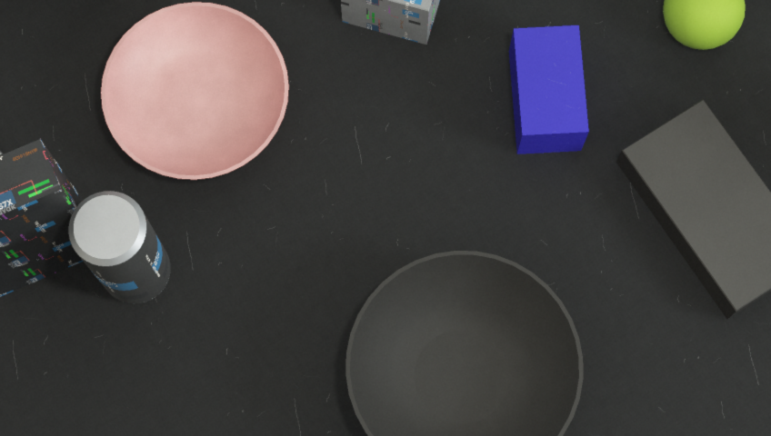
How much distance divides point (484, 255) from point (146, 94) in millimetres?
298

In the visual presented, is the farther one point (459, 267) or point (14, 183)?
point (459, 267)

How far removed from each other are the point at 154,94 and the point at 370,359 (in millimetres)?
274

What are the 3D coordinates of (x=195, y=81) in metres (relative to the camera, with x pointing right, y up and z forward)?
(-0.149, 0.107, 1.235)

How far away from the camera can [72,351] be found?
118.5cm

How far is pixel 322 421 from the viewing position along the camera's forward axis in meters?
1.172

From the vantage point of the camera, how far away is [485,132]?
1.229 metres

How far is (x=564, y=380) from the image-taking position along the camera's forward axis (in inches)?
45.12

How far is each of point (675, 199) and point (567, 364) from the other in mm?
152

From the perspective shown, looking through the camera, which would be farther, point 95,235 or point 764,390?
point 764,390

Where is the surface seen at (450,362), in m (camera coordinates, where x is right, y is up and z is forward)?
(0.049, -0.108, 1.179)

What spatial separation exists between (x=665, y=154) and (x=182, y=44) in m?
0.385

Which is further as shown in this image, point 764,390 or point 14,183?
point 764,390

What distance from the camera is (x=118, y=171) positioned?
122.1 cm

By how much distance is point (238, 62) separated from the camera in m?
1.237

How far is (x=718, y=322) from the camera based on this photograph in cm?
119.0

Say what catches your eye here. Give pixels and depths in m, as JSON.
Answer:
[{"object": "bowl", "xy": [195, 90], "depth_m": 1.233}, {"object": "box", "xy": [706, 203], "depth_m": 1.180}]

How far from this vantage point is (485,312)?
118.3cm
